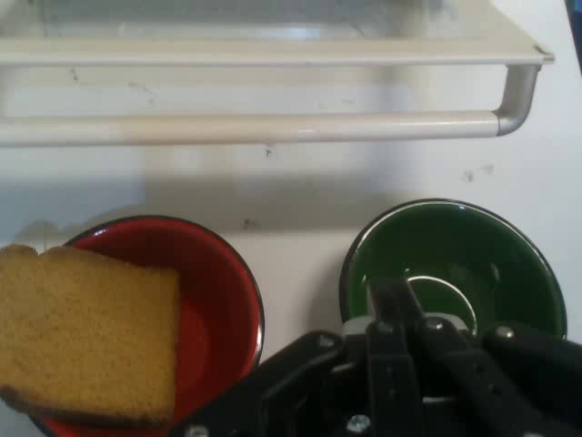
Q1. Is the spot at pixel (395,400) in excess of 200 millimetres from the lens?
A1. no

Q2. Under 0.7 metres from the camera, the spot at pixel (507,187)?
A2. yes

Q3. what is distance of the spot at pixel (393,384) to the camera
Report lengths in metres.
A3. 0.106 metres

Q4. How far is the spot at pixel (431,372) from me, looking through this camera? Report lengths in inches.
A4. 4.9 inches

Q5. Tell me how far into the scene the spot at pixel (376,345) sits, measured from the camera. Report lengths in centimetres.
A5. 12.7 centimetres

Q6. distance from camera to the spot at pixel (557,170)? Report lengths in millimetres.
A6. 493 millimetres

